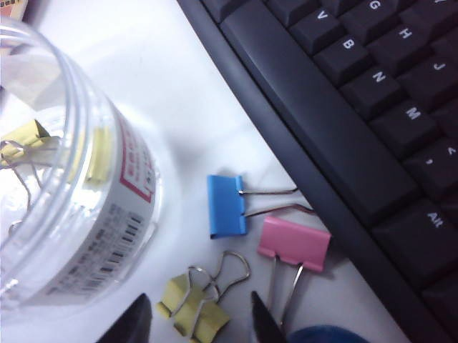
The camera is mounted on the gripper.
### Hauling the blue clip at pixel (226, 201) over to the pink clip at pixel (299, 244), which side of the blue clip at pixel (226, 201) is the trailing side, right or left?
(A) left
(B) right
(A) left

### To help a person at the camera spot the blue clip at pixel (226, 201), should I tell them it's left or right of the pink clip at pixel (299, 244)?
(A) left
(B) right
(A) left

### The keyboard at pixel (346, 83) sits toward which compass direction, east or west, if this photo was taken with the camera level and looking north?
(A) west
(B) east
(B) east

